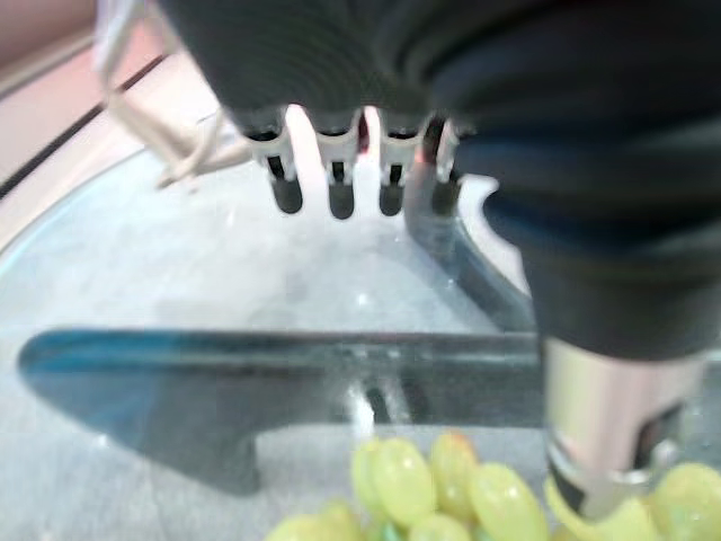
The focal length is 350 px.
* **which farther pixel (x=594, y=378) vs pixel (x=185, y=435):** Pixel (x=185, y=435)
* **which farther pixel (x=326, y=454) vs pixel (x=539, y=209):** Pixel (x=326, y=454)
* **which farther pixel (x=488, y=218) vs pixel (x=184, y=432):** Pixel (x=184, y=432)
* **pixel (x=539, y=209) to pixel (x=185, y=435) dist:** 10 inches
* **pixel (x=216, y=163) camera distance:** 15 inches
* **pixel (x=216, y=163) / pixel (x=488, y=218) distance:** 15 inches
